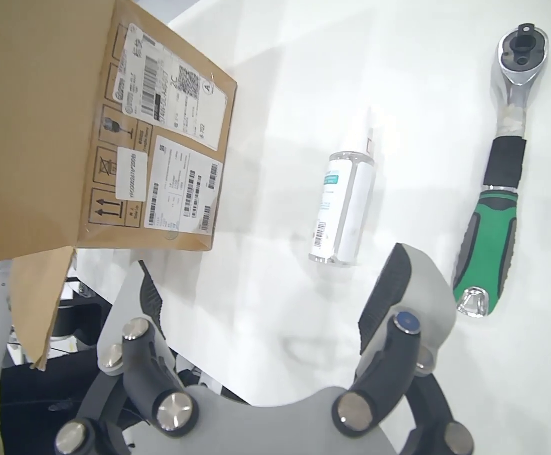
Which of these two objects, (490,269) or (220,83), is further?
(220,83)

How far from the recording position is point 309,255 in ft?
0.725

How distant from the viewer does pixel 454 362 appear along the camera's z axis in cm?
17.4

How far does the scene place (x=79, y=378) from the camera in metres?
0.730

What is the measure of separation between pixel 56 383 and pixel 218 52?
986mm

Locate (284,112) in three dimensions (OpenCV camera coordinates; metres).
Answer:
(0.010, -0.134, 0.290)

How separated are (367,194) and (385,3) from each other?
196 mm

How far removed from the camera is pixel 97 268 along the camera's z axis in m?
0.603

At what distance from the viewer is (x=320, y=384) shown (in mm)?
236

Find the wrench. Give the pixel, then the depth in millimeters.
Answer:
(503, 172), 156 millimeters

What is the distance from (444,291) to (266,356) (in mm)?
245

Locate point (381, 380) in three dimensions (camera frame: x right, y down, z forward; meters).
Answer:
(0.028, 0.042, 0.062)

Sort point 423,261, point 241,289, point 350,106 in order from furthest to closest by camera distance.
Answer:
point 241,289 > point 350,106 > point 423,261

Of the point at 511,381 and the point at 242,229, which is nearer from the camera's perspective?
the point at 511,381

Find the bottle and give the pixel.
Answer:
(344,208)

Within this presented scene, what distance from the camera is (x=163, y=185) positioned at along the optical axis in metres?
0.277

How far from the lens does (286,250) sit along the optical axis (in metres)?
0.274

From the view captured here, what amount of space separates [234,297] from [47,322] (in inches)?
7.35

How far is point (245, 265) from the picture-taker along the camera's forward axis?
1.010 ft
